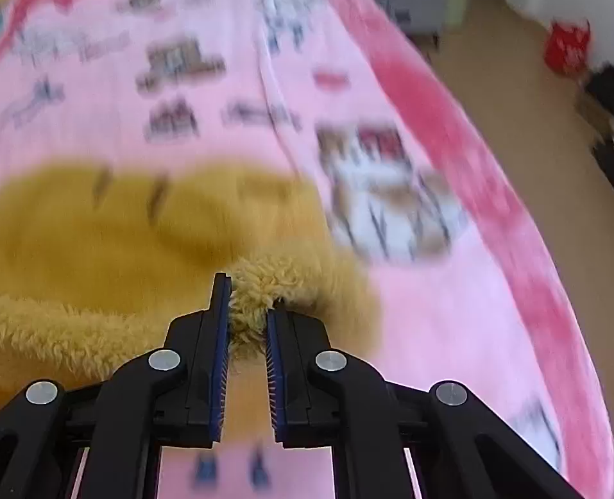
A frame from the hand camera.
Work out how far the spot at (312, 389) is from the camera's viewpoint. I need it in meters. Round it. Use a full sentence.
=> By my estimate, the spot at (312, 389) is 0.08 m from the camera.
i need the depth for the spot at (279, 150)
I need it in meters. Round it. Use a full sentence.
=> Relative to the camera, the spot at (279, 150) sits at a depth of 0.57 m.
In terms of distance from the camera, by what margin does the spot at (9, 140) exceed the spot at (327, 425)? I need it in meters. Round it. Use a full sentence.
=> The front-to-back separation from the spot at (327, 425) back to the spot at (9, 140) is 0.53 m.
